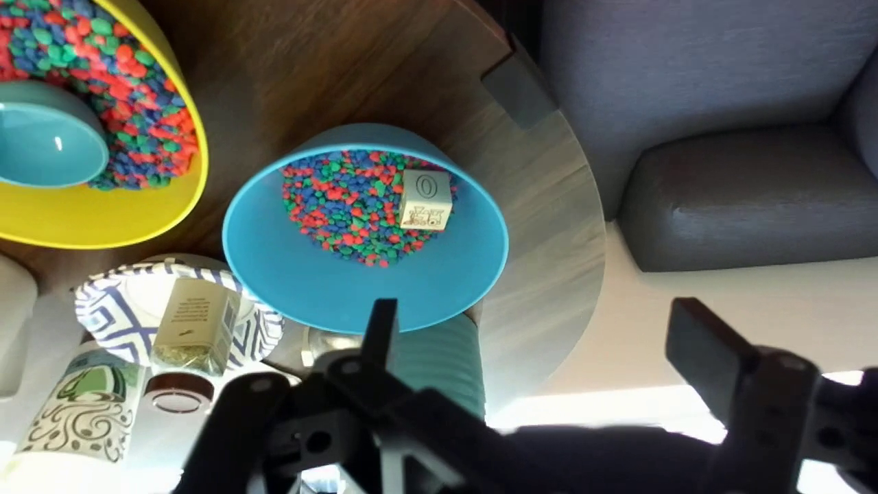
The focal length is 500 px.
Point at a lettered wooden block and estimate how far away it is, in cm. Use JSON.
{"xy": [426, 200], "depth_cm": 31.9}
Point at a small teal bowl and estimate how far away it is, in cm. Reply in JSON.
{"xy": [51, 147], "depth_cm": 27.1}
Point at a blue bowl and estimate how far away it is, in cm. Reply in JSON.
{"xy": [308, 282], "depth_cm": 36.7}
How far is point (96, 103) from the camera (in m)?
0.272
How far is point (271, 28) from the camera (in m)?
0.270
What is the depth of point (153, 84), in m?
0.234
